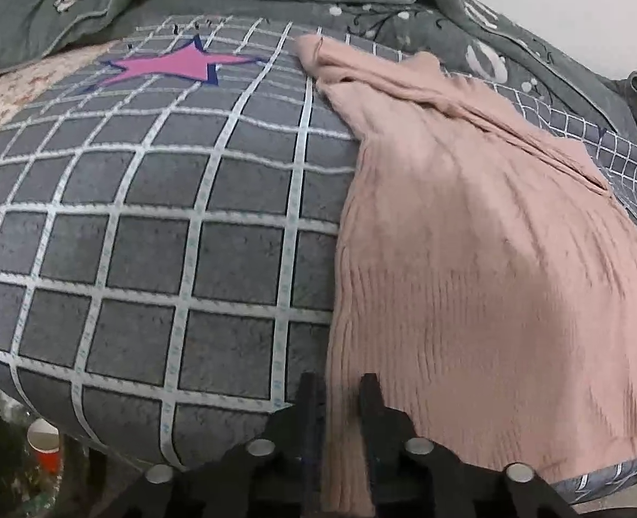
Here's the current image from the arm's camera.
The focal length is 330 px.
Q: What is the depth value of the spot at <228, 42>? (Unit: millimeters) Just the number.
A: 321
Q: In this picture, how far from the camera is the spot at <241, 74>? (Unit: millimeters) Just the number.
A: 247
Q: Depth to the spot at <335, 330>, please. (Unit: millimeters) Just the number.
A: 122
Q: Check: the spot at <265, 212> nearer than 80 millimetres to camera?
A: no
